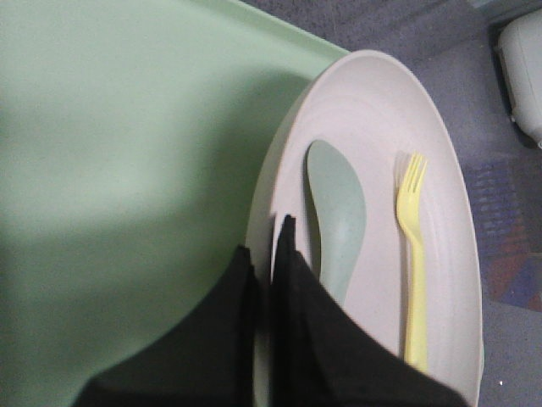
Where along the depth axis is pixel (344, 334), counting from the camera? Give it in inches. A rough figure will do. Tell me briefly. Pixel (344, 334) appears at a camera distance of 3in.
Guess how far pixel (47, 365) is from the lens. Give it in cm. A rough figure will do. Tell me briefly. The z-distance from the camera to pixel (47, 365) is 14cm.
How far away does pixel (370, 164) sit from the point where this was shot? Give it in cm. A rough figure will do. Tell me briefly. From the viewpoint of this photo, pixel (370, 164) is 25cm away.
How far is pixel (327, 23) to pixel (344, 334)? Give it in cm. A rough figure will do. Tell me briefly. The vector from pixel (327, 23) to pixel (344, 334) has a length of 29cm.
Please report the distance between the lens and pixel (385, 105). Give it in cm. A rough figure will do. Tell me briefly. The distance between the lens and pixel (385, 105) is 25cm.
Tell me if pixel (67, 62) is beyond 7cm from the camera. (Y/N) Y
